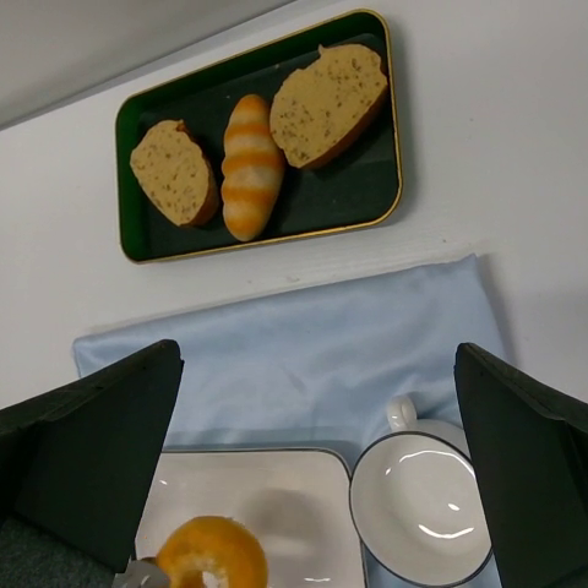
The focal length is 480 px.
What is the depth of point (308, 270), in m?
0.43
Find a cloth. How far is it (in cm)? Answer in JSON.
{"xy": [300, 368], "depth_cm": 42.8}
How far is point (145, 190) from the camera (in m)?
0.49
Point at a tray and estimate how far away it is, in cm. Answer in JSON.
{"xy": [354, 190], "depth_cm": 41.0}
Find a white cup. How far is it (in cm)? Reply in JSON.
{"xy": [417, 513], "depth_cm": 36.6}
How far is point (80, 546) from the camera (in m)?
0.09
